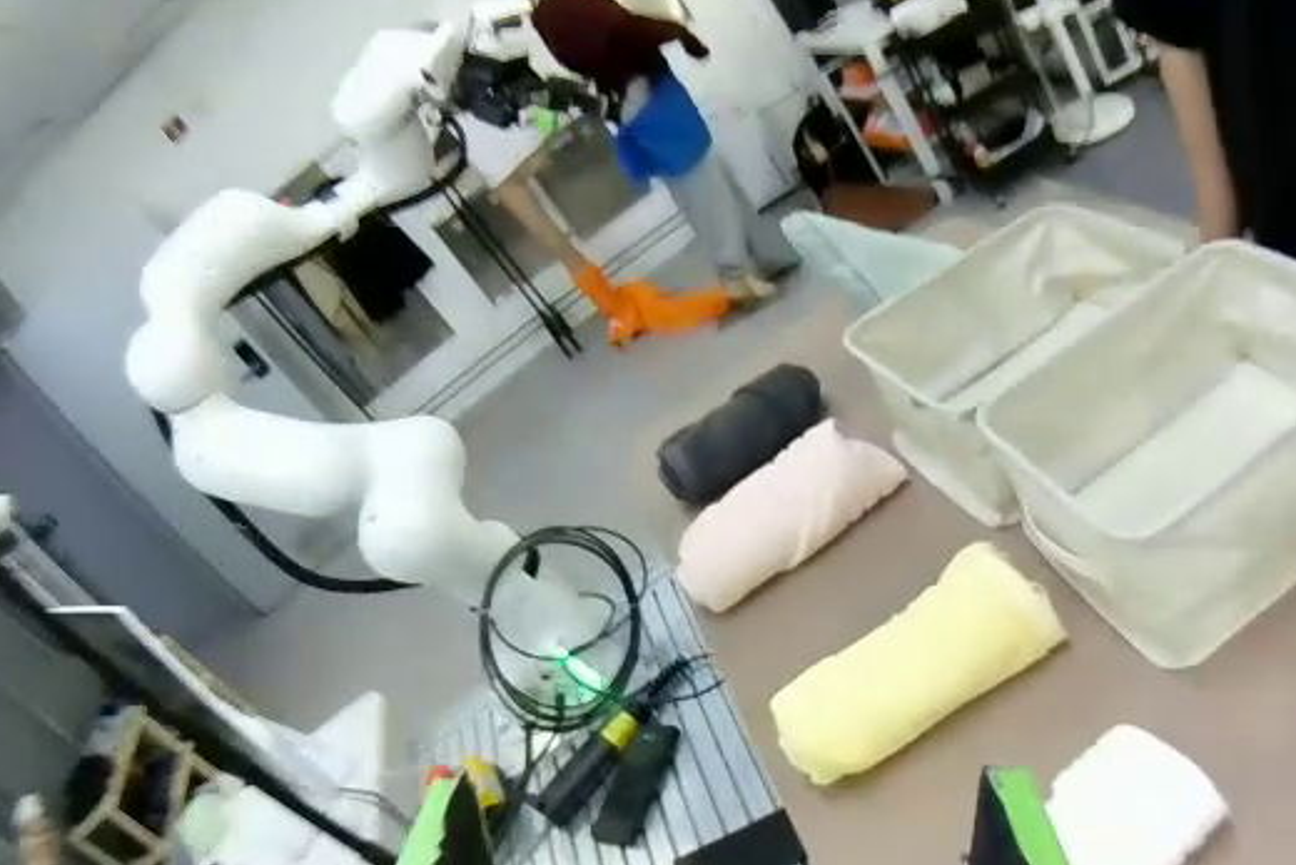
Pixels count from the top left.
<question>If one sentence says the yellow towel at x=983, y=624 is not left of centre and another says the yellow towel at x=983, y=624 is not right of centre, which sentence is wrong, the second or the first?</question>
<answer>The second.</answer>
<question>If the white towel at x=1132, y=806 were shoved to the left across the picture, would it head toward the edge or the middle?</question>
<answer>The middle.</answer>
